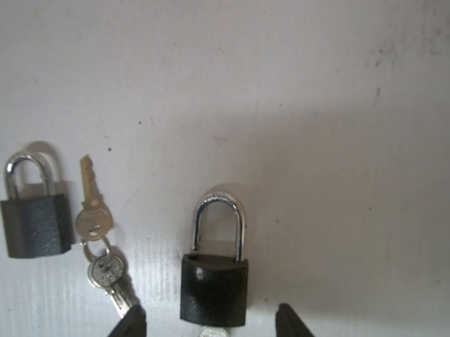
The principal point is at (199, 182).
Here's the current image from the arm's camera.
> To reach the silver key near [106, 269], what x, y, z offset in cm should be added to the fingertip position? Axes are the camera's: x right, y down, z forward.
(-5.4, -0.7, 3.2)
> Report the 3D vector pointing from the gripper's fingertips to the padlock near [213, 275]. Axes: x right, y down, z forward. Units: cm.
(0.2, -1.0, 1.6)
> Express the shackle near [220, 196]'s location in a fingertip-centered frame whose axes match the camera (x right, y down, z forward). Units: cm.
(0.5, -4.3, 2.2)
